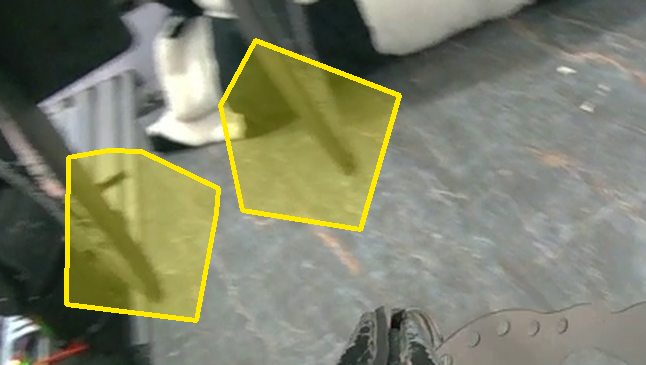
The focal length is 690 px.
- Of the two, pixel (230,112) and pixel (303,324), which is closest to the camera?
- Pixel (303,324).
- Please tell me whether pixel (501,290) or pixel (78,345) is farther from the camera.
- Pixel (78,345).
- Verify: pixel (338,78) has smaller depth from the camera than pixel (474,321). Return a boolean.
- False
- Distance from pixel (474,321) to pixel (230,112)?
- About 30.4 centimeters.
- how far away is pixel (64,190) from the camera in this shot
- About 18.6 centimeters.
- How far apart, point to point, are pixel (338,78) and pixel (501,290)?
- About 24.4 centimeters.
